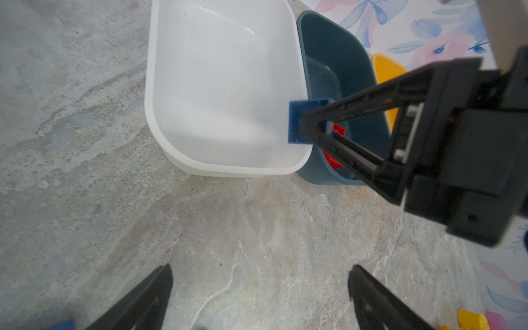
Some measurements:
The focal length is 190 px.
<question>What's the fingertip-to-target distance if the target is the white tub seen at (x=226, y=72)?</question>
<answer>Approximately 23.8cm.</answer>
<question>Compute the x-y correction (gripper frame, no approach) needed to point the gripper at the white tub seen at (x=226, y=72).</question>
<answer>Left: 4.2cm and up: 8.4cm.</answer>
